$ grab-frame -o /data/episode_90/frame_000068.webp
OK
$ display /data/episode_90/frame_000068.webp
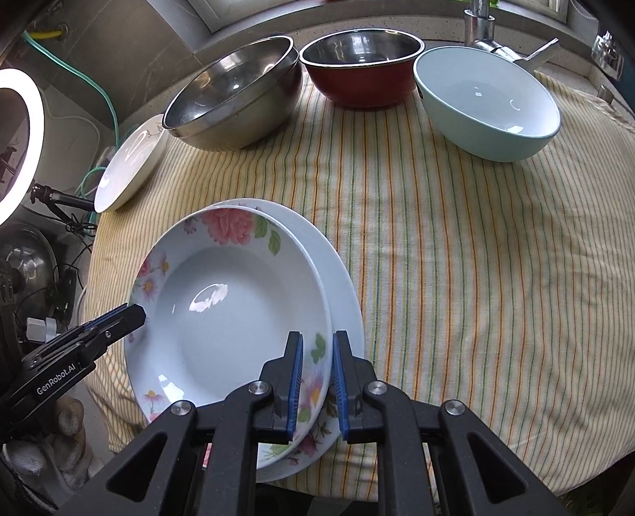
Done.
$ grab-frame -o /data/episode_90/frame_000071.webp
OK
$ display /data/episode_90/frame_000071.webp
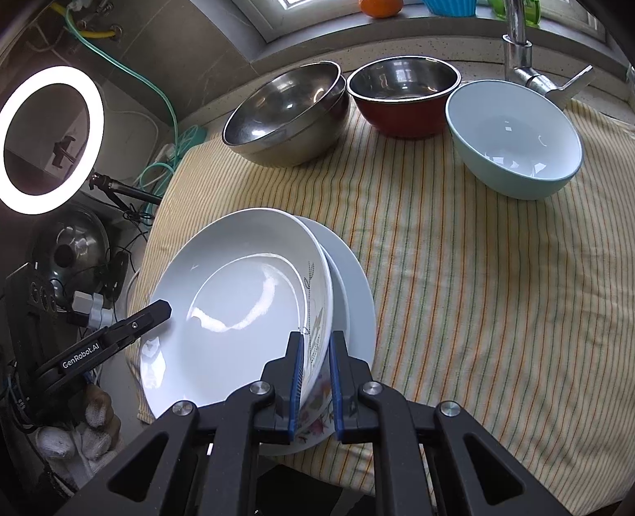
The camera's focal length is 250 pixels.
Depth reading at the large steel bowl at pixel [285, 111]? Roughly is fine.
269 mm
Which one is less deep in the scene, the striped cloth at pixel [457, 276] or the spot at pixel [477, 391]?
The spot at pixel [477, 391]
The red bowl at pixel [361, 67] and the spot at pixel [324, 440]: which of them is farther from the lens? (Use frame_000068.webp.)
The red bowl at pixel [361, 67]
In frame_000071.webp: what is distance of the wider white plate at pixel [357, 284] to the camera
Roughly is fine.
163 mm
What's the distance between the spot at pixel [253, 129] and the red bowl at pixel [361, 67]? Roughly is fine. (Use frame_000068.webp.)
99 mm
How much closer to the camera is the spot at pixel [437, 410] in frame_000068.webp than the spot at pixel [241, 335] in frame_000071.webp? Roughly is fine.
106 mm
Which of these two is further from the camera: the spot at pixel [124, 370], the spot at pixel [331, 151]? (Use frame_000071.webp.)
The spot at pixel [124, 370]
